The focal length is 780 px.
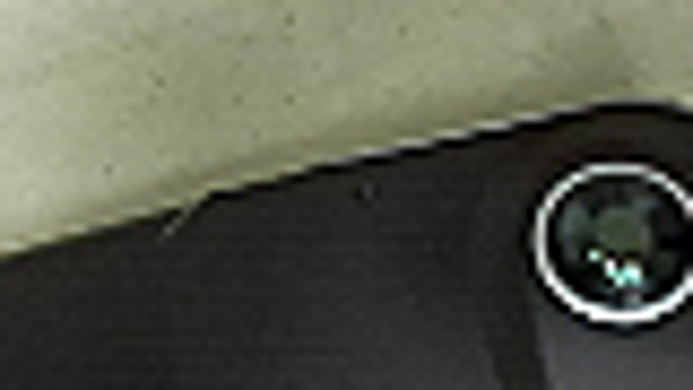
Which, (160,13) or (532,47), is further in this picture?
(160,13)

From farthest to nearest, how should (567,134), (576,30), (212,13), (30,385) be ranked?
1. (212,13)
2. (576,30)
3. (30,385)
4. (567,134)

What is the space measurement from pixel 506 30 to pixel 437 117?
0.262 ft

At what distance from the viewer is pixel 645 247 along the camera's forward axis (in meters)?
0.245

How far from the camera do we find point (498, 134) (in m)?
0.279

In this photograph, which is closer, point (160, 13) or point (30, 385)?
point (30, 385)

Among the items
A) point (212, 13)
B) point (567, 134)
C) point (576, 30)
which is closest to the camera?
point (567, 134)

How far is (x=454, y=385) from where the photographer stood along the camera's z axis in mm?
268

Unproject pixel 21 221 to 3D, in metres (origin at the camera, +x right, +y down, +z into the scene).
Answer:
(-0.281, 0.022, 0.673)

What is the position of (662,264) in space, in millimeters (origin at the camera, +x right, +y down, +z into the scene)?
(98, 21, 246)

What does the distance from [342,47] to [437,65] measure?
77 millimetres

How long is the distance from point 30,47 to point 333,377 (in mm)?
535

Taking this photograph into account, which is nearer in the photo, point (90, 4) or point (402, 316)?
point (402, 316)

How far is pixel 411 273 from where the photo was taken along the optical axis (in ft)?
0.919

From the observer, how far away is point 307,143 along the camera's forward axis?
1.969 ft

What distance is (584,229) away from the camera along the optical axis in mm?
256

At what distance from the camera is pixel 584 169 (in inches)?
10.31

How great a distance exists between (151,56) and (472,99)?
0.274 meters

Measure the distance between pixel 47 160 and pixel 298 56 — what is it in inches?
9.57

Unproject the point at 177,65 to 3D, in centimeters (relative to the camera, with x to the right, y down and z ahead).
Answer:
(-14.1, -10.9, 64.4)

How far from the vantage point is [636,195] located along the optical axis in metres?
0.252

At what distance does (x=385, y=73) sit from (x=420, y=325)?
1.121 feet

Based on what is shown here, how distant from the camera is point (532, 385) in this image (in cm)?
26.0
